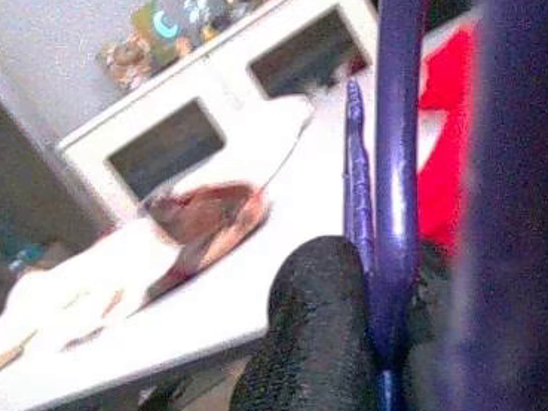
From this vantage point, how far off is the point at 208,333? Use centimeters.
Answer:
Roughly 37.9 cm
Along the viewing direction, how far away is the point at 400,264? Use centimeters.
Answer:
Roughly 6.9 cm
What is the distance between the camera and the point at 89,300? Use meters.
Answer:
Roughly 0.568 m
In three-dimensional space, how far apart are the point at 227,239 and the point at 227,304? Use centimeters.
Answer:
Roughly 12.1 cm
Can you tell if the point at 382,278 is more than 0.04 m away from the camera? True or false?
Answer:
True
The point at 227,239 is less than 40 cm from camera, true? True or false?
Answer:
False
